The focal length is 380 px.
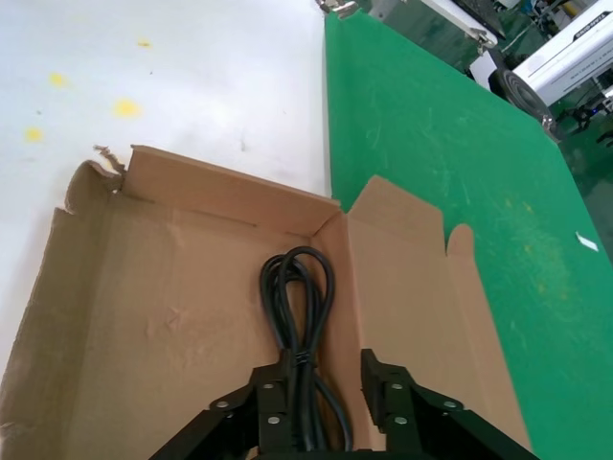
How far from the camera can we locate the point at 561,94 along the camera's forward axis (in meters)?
2.127

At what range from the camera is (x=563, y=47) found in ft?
6.740

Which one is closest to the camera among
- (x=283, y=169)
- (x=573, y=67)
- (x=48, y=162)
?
(x=48, y=162)

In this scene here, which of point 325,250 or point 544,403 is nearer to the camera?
point 325,250

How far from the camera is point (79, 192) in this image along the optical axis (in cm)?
23.4

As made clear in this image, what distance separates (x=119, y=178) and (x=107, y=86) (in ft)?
0.377

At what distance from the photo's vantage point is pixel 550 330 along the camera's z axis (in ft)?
1.540

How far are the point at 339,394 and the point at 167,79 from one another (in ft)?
1.072

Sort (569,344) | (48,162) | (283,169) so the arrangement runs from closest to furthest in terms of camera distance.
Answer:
1. (48,162)
2. (283,169)
3. (569,344)

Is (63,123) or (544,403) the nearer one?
(63,123)

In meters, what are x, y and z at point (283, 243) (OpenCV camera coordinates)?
(-0.022, 0.011, 0.341)

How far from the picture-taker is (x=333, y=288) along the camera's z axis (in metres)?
0.312

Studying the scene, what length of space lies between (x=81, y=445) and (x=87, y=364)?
43 mm

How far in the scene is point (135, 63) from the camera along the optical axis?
0.354m

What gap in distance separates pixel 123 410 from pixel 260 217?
0.563ft

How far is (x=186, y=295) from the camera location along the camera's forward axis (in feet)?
0.907

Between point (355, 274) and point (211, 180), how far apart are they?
13.5 cm

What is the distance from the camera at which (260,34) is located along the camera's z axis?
474 millimetres

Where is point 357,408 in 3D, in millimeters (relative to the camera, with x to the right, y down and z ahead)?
(35, 124, 262)

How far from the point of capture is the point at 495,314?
16.90 inches

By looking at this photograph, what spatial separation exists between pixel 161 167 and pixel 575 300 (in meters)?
0.575

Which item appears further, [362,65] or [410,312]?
[362,65]

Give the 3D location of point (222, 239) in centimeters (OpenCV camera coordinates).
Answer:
(-7.1, 0.6, 31.2)
